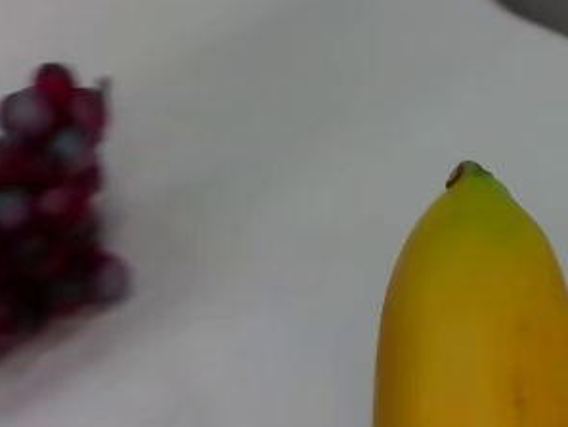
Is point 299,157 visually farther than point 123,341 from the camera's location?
Yes

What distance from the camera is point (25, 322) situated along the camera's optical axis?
1.340 ft

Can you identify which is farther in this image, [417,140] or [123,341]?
[417,140]

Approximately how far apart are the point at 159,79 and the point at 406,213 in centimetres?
14.1

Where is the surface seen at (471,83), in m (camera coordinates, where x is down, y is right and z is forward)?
(-0.060, 0.087, 0.539)

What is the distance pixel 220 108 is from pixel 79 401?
17.0 centimetres

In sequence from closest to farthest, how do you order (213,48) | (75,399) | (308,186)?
(75,399)
(308,186)
(213,48)

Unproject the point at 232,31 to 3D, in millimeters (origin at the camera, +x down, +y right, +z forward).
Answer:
(-90, -25, 567)

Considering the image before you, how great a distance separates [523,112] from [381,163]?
0.075m

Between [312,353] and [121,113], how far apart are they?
0.161 m

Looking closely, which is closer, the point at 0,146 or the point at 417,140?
the point at 0,146

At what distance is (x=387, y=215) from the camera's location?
47.5cm

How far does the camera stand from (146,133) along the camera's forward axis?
0.511 metres

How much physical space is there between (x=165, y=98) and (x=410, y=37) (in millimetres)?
126

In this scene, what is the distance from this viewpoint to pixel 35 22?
0.572m

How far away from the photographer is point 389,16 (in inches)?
22.75

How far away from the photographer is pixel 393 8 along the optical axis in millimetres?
583

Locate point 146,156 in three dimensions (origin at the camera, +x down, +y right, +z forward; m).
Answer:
(-0.025, -0.060, 0.500)

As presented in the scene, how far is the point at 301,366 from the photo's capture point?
418 mm

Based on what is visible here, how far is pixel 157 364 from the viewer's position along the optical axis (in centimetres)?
41.8

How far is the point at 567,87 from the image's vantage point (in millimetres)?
537

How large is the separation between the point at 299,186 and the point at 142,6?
155 mm

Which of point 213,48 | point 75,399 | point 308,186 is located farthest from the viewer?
point 213,48
